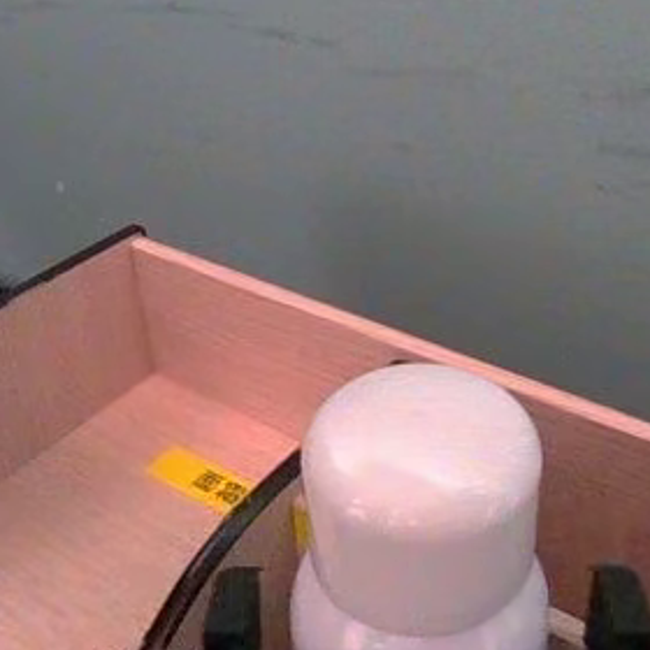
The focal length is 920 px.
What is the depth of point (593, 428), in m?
0.22
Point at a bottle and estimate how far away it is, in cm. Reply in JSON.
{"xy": [419, 590], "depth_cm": 13.0}
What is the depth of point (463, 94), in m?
0.31
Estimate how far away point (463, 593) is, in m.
0.13
